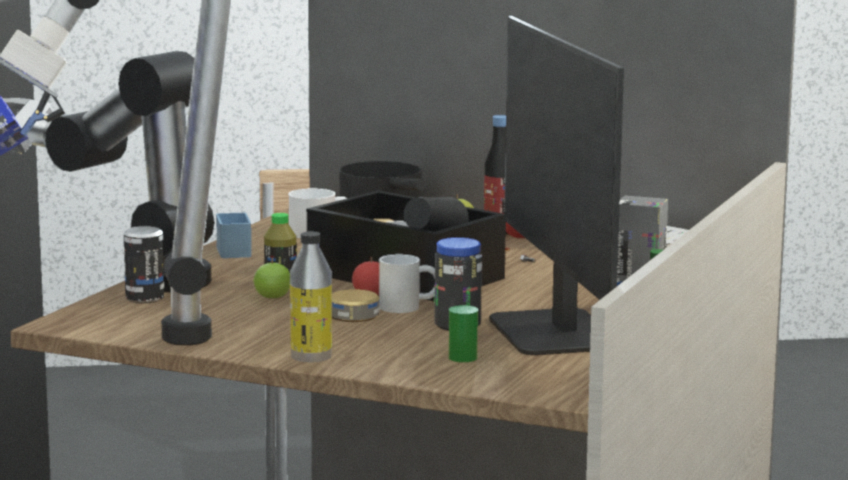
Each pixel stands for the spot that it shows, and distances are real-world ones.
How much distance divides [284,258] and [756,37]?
1010 mm

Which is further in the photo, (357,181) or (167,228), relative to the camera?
(357,181)

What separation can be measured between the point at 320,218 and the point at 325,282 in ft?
1.65

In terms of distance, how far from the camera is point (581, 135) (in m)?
2.90

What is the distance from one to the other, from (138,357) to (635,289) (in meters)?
0.80

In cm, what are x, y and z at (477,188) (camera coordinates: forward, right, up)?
(392.6, 11.0, 10.6)

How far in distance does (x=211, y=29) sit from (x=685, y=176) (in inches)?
46.59

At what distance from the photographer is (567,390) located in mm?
2824

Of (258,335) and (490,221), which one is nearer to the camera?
(258,335)

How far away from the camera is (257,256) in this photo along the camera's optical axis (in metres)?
3.58

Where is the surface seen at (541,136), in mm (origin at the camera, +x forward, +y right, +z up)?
(3102, 191, 168)

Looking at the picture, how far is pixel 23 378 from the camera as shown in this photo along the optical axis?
471.5cm

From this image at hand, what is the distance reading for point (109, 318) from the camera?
124.95 inches

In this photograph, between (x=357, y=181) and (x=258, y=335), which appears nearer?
(x=258, y=335)

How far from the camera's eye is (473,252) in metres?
3.09

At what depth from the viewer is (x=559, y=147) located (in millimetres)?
3009

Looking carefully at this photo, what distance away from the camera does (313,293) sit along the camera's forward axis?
292.2cm
